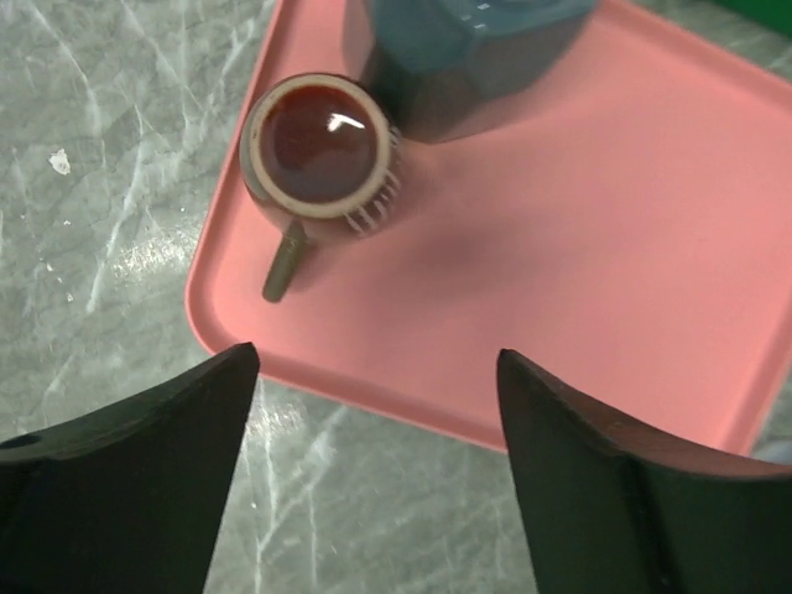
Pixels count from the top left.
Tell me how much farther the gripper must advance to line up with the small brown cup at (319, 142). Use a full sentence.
The along-axis distance from the fingertips to the small brown cup at (319, 142) works out to 4.5 cm.
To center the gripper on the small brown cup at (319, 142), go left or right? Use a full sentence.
The small brown cup at (319, 142) lies to the gripper's left.
